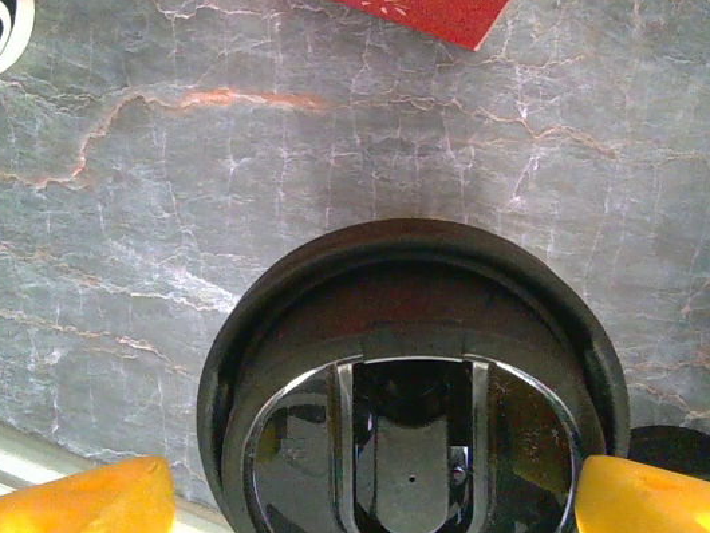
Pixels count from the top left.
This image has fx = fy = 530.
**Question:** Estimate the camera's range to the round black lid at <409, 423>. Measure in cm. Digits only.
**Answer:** 9.0

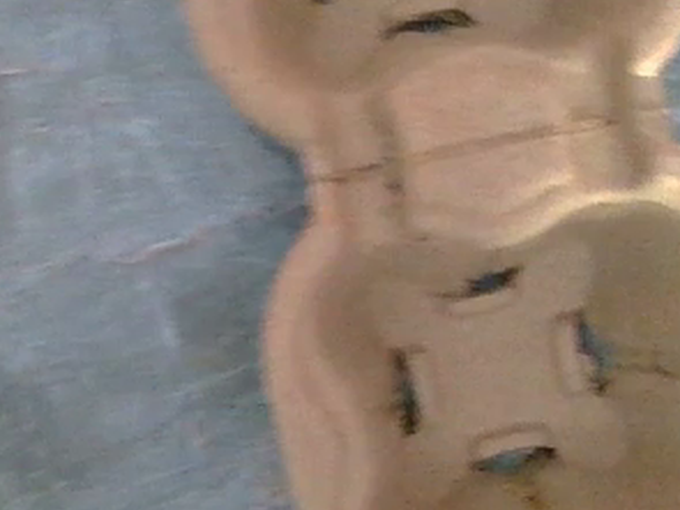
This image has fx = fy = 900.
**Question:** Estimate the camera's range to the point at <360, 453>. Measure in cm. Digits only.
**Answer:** 19.1

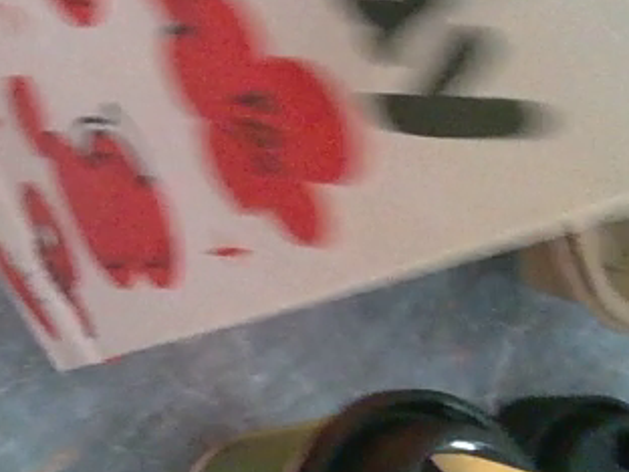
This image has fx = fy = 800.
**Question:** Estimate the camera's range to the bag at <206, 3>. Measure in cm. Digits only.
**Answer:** 10.6

